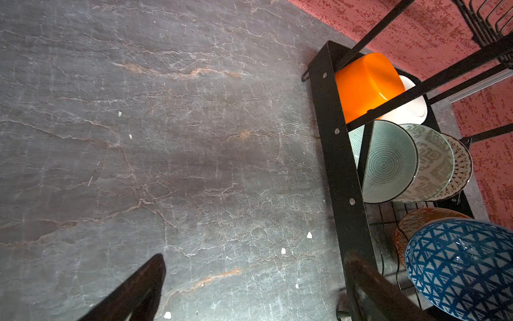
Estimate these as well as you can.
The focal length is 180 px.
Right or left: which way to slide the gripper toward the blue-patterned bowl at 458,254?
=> The lateral correction needed for the blue-patterned bowl at 458,254 is to the right.
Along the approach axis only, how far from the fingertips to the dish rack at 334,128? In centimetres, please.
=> In the pointing direction, the distance still to close between the jaws and the dish rack at 334,128 is 19.8 centimetres.
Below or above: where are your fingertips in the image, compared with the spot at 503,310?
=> In the image, the fingertips are above the spot at 503,310.
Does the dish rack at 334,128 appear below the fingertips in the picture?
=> No.
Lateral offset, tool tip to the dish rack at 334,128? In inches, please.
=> In the left-right direction, the dish rack at 334,128 is displaced from the claw by 4.8 inches right.
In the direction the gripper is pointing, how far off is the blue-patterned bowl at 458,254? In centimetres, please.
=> Along the tool axis, the blue-patterned bowl at 458,254 sits beyond the tool tip by 7.4 centimetres.
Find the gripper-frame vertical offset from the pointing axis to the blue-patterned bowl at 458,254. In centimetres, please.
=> The gripper's vertical error to the blue-patterned bowl at 458,254, expressed in its own frame, is 9.6 centimetres down.
